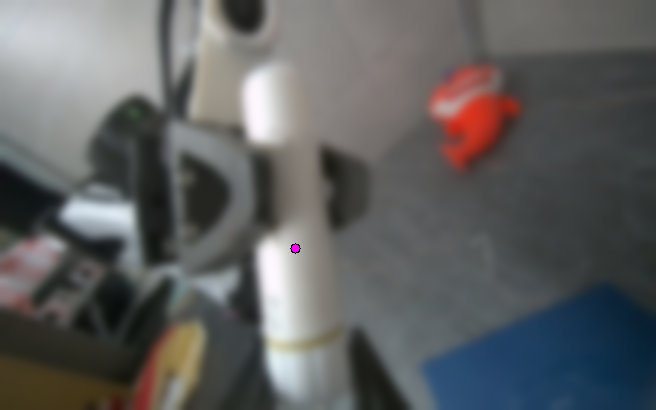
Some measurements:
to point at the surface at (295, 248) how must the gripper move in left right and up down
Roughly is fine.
Left 0 cm / up 5 cm
